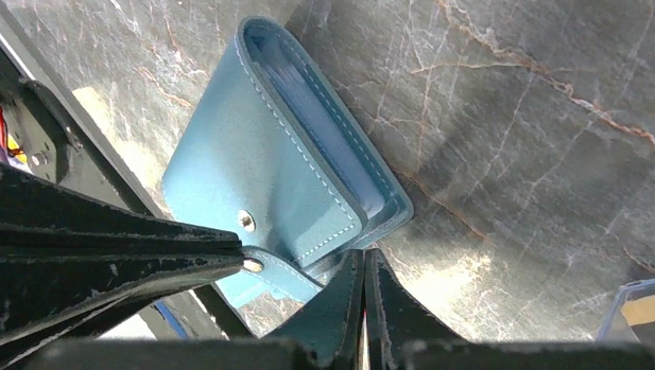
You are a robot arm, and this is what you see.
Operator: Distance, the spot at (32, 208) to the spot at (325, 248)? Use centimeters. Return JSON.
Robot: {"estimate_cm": 7.7}
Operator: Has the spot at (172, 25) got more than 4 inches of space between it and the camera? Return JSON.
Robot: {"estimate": true}
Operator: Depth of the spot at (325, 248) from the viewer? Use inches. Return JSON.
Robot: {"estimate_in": 5.7}
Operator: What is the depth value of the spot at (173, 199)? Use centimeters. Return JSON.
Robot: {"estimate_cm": 20.1}
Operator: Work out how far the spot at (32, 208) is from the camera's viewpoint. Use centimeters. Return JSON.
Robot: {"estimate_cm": 10.0}
